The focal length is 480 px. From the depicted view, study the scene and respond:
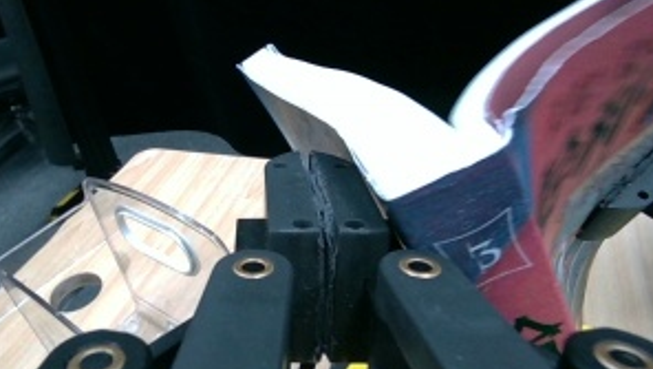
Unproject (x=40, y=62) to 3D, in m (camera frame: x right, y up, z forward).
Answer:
(-0.801, 0.342, 1.272)

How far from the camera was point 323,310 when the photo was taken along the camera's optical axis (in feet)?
0.30

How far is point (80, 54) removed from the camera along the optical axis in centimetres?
137.5

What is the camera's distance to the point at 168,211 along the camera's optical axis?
28.2 centimetres

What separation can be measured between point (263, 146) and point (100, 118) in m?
0.54

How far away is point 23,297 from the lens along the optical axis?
0.908ft

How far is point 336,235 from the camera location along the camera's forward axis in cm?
8.7

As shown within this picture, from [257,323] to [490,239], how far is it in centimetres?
6.3

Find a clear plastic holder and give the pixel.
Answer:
[27, 294]

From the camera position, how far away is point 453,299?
2.73 inches

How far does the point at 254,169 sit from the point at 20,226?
1402 mm

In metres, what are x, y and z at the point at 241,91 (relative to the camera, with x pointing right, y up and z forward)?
(-0.254, 0.273, 1.407)

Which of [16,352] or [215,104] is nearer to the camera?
[16,352]

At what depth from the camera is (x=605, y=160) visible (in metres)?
0.15

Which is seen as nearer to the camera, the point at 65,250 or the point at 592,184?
the point at 592,184

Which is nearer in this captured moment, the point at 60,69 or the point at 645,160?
the point at 645,160

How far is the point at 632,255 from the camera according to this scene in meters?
0.43

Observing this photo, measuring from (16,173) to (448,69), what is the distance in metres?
1.70
